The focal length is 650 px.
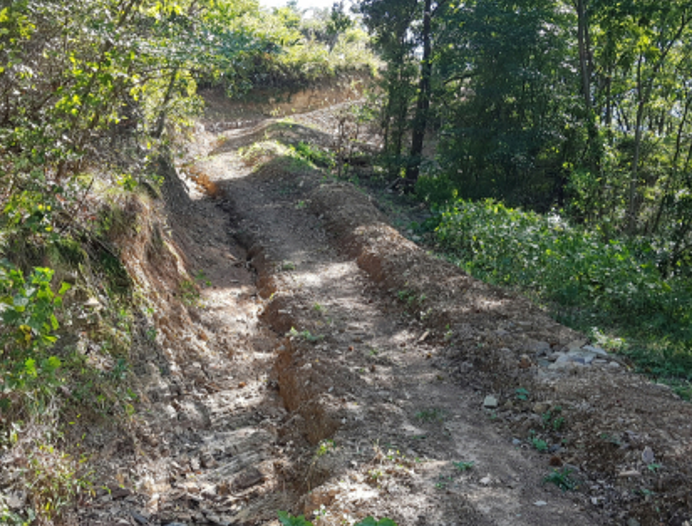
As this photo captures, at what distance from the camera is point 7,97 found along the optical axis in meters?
5.32

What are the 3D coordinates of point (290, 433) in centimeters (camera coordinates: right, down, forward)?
(-52, 160, 598)

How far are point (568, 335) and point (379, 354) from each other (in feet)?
7.00

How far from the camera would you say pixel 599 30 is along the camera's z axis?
15.6m

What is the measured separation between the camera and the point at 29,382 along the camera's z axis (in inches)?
159

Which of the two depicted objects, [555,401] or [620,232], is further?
[620,232]

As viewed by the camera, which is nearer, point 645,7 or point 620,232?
point 645,7

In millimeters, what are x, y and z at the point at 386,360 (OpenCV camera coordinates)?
(454, 1107, 7163)

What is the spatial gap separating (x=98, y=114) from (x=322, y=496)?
3.70 m

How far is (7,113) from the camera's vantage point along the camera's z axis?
5.43 m

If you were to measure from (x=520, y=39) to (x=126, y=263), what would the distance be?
37.0ft

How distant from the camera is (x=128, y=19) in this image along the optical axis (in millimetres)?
6394

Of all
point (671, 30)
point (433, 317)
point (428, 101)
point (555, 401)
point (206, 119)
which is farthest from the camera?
point (206, 119)

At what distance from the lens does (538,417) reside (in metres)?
5.64

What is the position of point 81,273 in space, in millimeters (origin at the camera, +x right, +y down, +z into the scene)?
(-2319, 108, 5765)

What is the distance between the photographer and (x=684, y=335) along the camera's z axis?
7.25 metres

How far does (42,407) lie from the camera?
13.6 feet

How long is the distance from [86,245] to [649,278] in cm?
696

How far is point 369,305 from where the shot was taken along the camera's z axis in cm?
914

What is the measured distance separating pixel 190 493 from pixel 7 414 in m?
1.80

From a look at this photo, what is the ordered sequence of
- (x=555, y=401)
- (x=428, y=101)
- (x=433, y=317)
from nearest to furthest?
(x=555, y=401) < (x=433, y=317) < (x=428, y=101)

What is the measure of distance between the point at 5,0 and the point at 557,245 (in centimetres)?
747

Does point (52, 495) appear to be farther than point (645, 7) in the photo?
No
